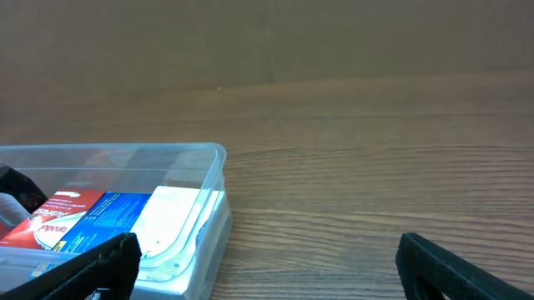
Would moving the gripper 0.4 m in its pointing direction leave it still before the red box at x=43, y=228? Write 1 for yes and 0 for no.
0
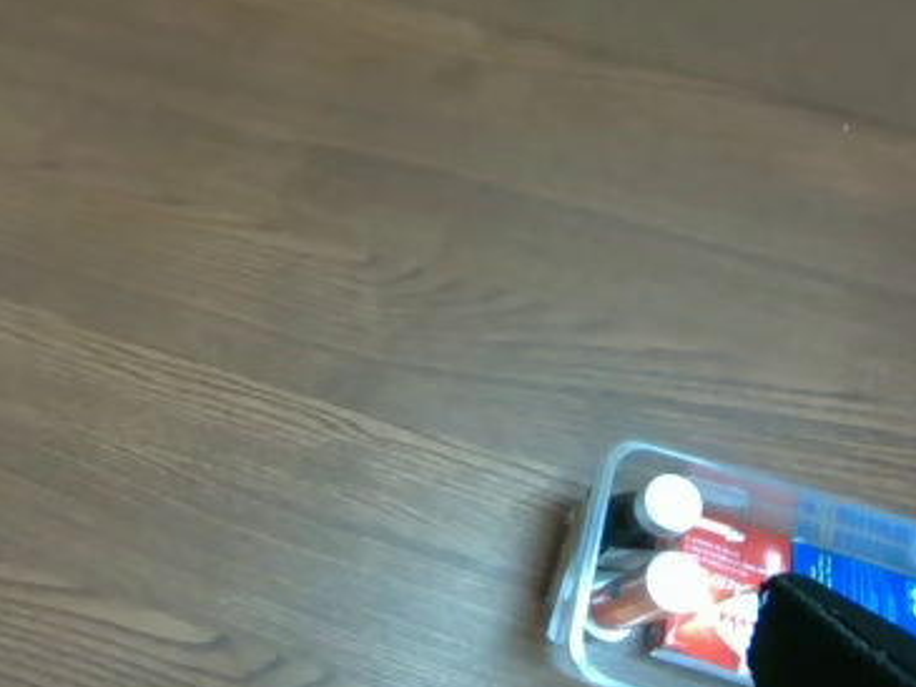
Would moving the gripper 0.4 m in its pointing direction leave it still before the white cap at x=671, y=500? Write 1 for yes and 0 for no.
0
